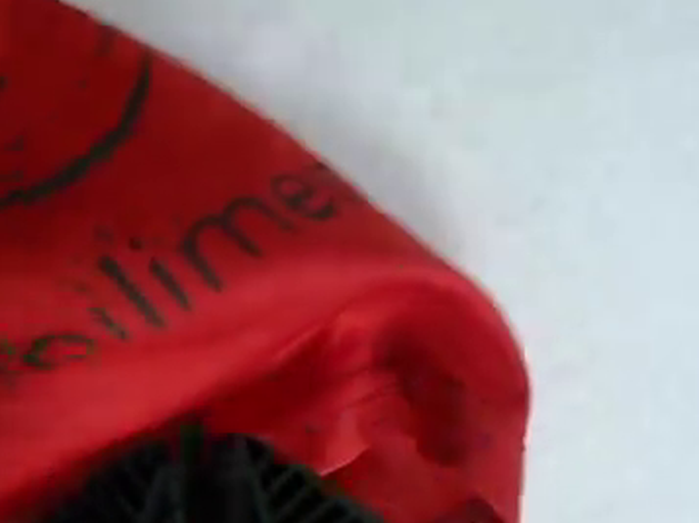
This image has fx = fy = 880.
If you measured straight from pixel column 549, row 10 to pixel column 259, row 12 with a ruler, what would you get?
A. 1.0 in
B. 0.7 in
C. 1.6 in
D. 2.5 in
D.
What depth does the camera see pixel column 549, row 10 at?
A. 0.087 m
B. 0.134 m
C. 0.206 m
C.
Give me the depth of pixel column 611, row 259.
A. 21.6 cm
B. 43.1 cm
A.
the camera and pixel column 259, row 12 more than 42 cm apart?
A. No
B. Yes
A.
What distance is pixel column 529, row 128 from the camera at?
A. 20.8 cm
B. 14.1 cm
A.
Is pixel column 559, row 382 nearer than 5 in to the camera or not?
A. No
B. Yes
A.
